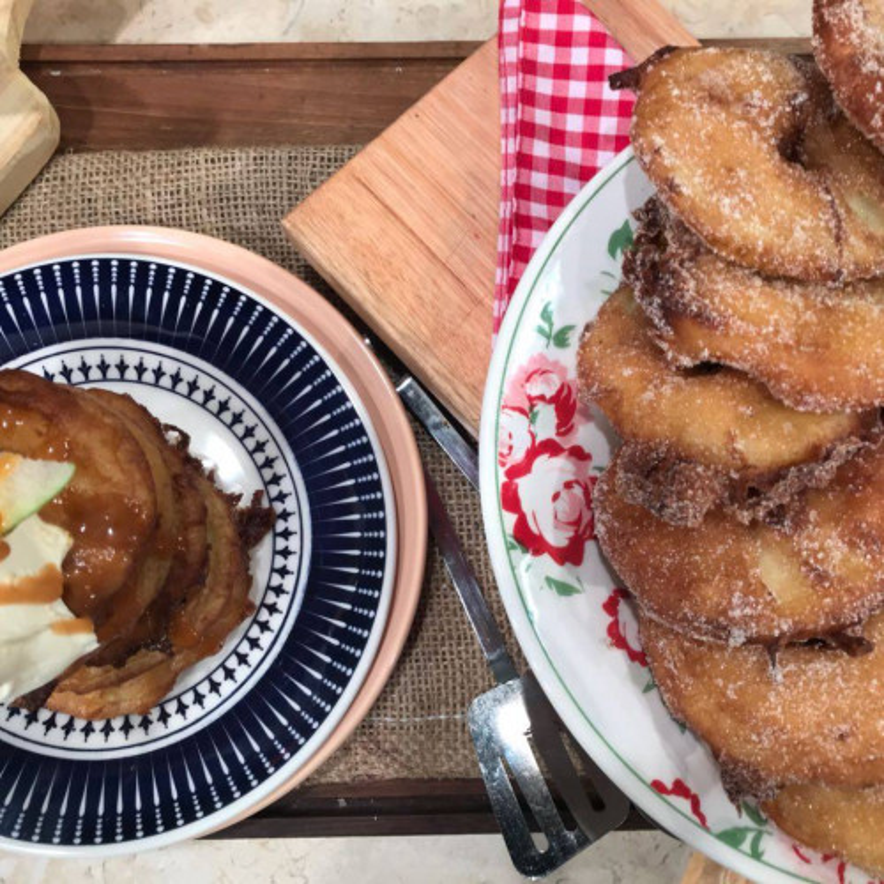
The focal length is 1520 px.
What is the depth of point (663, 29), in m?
0.698
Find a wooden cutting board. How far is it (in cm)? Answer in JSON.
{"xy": [421, 232], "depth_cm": 70.2}
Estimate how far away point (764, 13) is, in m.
0.778
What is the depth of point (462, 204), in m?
0.704
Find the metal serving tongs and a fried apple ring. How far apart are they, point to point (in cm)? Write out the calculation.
Metal serving tongs: pixel (517, 706), depth ~ 68.6 cm
Fried apple ring: pixel (702, 426), depth ~ 53.0 cm
Gap across the image ~ 13.7 cm
Depth gap = 68.6 - 53.0 = 15.6 cm
Straight-line distance = sqrt(gap across the image**2 + depth gap**2) = sqrt(13.7**2 + 15.6**2) = 20.8 cm
